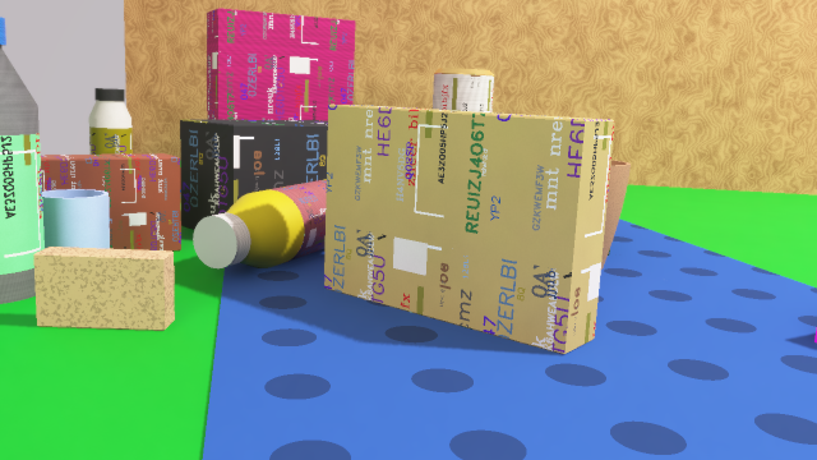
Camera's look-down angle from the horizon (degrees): 10°
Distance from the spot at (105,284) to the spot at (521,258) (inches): 7 inches
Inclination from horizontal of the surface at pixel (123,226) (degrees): 90°
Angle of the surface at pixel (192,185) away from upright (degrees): 0°
